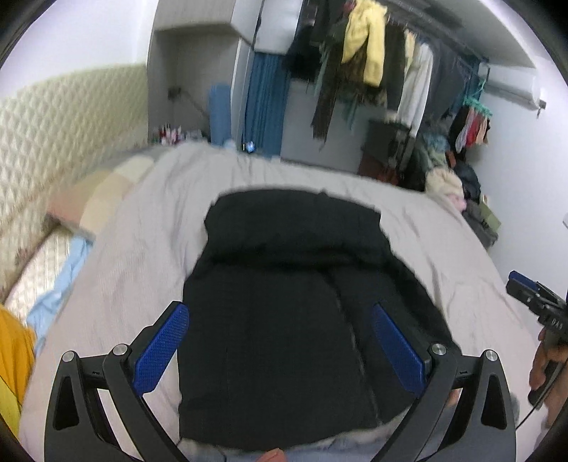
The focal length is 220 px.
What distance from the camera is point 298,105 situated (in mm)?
2041

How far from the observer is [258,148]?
2232mm

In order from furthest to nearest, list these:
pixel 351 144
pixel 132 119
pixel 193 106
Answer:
pixel 351 144, pixel 193 106, pixel 132 119

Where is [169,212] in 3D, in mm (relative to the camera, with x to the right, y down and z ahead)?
(-323, -78, 586)

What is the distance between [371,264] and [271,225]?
0.860ft

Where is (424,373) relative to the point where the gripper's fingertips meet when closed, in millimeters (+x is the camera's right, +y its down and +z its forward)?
(52, 13, -76)

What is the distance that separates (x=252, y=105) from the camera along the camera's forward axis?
6.387 feet

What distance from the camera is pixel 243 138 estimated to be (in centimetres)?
216.7

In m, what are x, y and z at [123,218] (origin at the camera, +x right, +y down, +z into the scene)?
(-0.436, -0.059, 0.498)

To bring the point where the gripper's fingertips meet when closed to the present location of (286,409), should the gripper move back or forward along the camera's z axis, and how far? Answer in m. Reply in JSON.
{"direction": "forward", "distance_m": 0.103}

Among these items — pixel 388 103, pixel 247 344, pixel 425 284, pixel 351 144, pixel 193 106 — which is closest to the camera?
pixel 247 344

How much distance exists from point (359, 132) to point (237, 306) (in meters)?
2.515

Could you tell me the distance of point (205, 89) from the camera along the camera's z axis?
3.997 ft

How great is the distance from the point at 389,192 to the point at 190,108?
1440 mm

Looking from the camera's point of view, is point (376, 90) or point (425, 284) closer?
point (425, 284)

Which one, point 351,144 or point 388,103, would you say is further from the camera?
point 351,144

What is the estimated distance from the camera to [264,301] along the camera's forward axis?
1.302 feet

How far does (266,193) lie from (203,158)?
587 millimetres

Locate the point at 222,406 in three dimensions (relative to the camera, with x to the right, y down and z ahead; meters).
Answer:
(-0.078, 0.228, 0.230)

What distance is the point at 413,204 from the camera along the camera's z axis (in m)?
0.967

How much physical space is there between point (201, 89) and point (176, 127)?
358mm

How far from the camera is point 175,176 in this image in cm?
71.2

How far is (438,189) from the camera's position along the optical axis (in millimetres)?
1627

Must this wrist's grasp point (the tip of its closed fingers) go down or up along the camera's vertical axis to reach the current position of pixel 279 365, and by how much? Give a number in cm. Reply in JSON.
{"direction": "down", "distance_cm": 15.5}

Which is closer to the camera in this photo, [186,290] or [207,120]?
[186,290]

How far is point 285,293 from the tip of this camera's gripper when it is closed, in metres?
0.296

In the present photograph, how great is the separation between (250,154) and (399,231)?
0.917 metres
